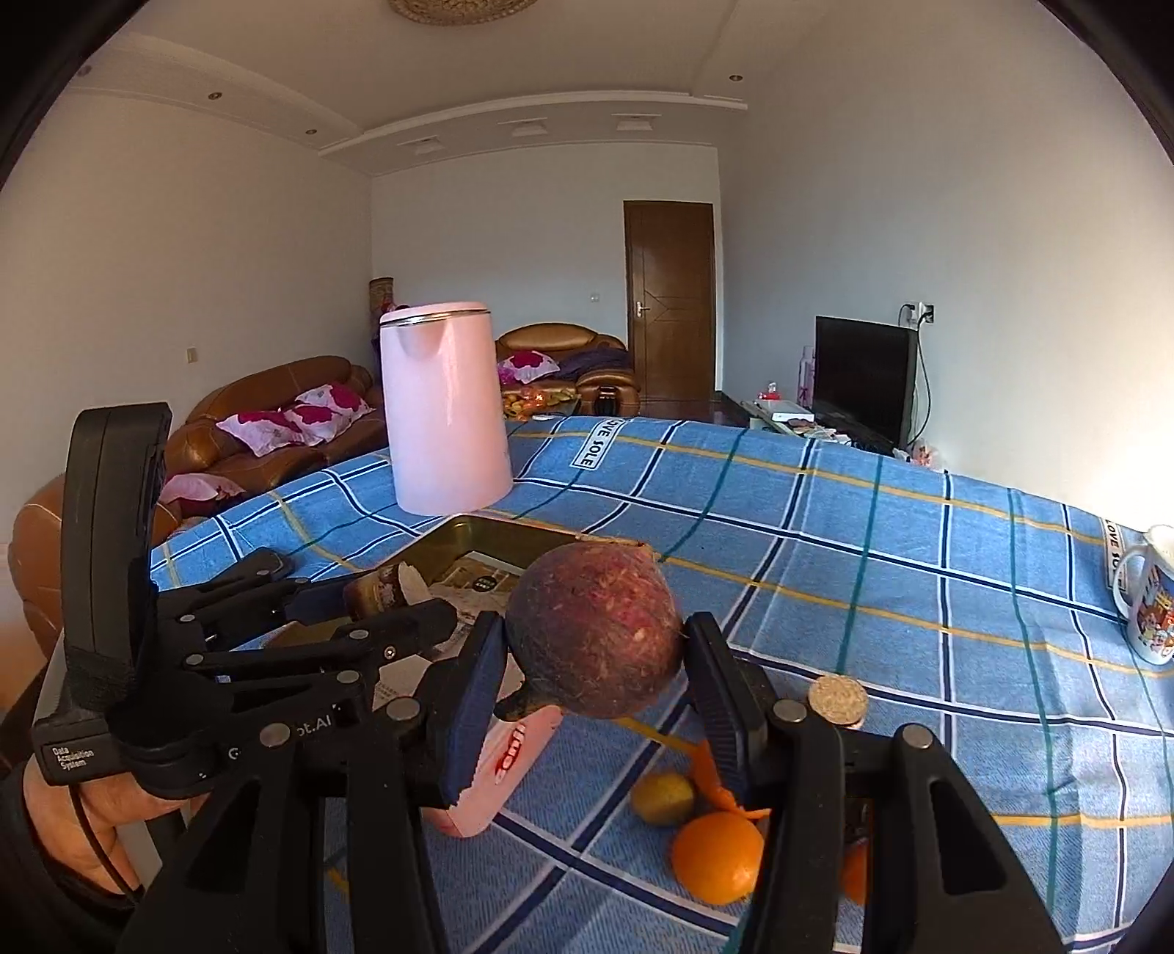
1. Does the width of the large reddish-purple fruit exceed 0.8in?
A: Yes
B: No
A: Yes
